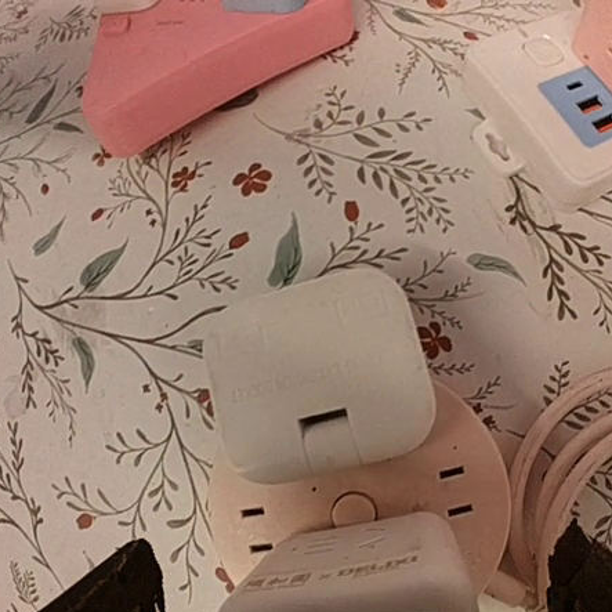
1. Which direction should the white plug at x=322, y=387 be pushed, toward the camera or away from the camera, so it ends up the same distance from the lens as the white square adapter at x=380, y=590?
toward the camera
2. If a cord tied at the lens exactly reached the white plug at x=322, y=387, would it be too short for the white square adapter at x=380, y=590?
no
3. Imagine looking back at the camera from the far side of the scene. Would the round pink socket at x=451, y=477 be on your right or left compared to the white plug at x=322, y=387?
left
